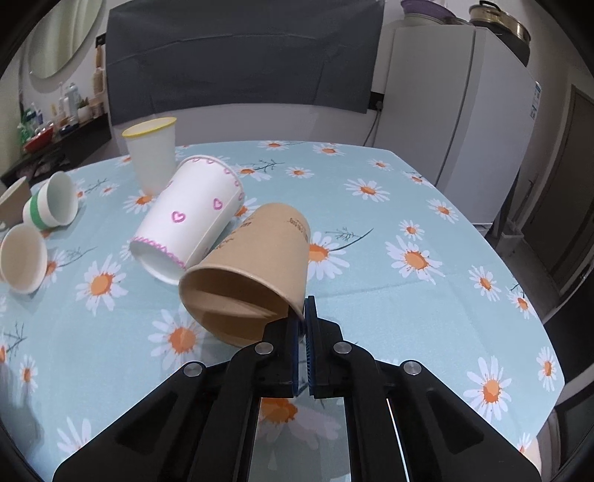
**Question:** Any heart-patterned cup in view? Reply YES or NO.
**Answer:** YES.

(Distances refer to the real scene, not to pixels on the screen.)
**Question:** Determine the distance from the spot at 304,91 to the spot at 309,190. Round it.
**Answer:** 74 centimetres.

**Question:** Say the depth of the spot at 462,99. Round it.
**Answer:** 42 centimetres.

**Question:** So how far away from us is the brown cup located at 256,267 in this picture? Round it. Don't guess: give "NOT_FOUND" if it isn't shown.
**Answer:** 10 centimetres.

